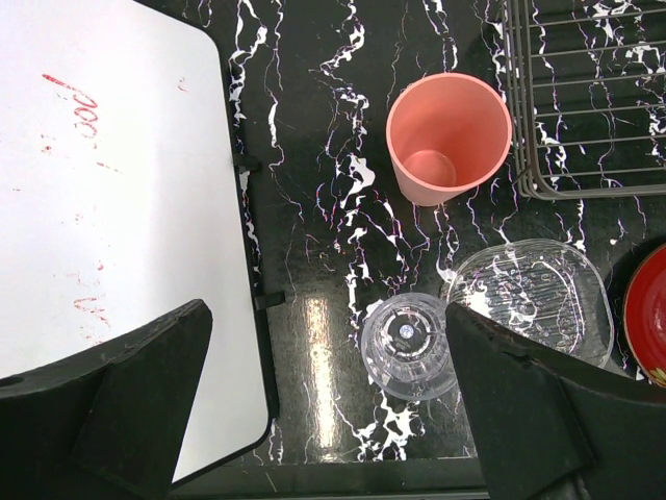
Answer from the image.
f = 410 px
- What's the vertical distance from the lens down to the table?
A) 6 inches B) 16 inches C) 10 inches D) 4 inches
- B
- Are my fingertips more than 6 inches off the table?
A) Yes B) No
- A
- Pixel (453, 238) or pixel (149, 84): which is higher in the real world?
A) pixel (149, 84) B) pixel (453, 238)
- A
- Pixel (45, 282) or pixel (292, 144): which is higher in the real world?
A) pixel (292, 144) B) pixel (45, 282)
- B
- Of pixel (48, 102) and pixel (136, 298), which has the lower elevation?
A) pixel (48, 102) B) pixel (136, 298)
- B
